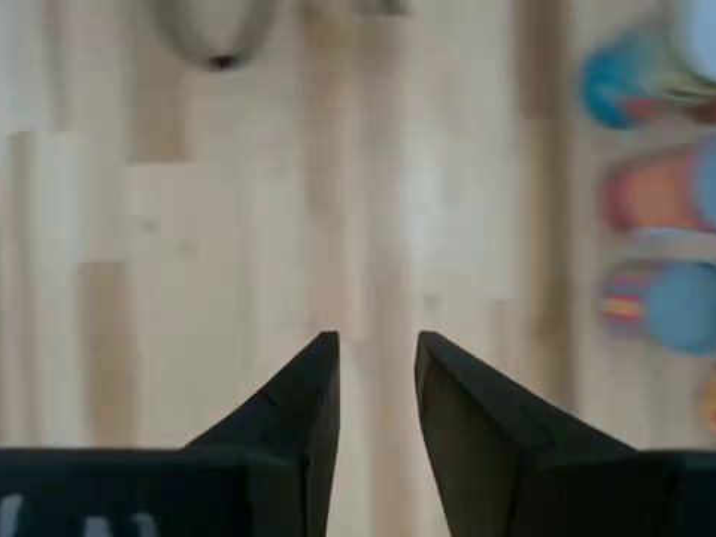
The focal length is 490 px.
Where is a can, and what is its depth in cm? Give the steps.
Location: (710, 185)
Edge pixels: (695, 143), (697, 232)
Size in the image = sqrt((697 - 695)^2 + (232 - 143)^2) = 89 px
Real size: about 5.3 cm
Distance = focal length * real size / size in the image = 490 * 5.3 / 89 = 29.2 cm
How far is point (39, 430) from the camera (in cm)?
37.0
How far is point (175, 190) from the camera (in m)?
0.376
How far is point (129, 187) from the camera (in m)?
0.372
